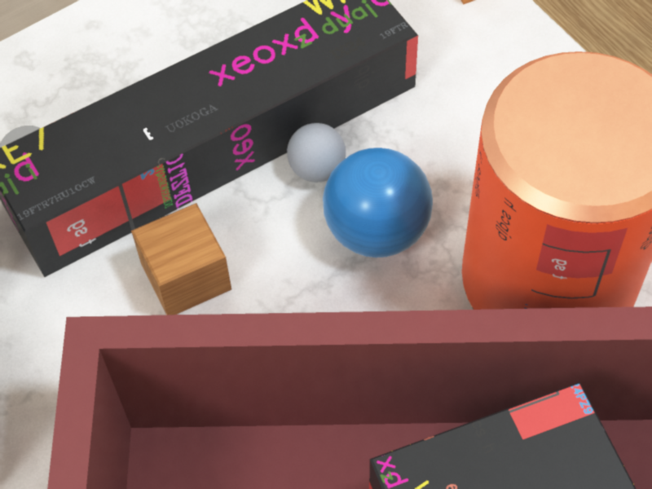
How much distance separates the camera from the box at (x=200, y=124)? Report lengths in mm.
538
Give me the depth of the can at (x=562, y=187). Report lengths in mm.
432
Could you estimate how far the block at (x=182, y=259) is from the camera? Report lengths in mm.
515
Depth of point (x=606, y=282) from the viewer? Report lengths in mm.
469
